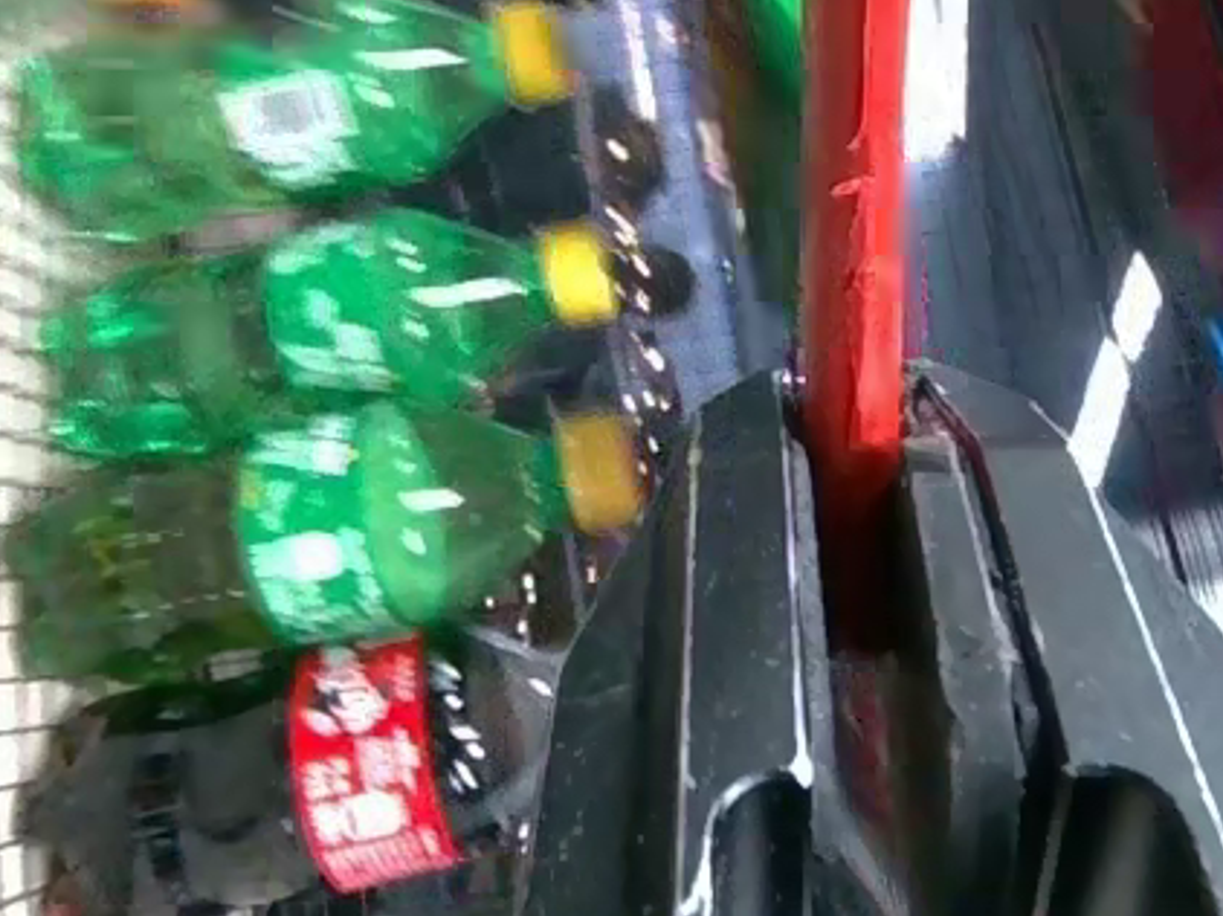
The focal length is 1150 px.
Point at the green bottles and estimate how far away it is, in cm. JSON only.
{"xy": [302, 334], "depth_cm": 30.0}
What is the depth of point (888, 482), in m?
0.079
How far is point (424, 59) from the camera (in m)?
0.324
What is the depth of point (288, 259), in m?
0.309
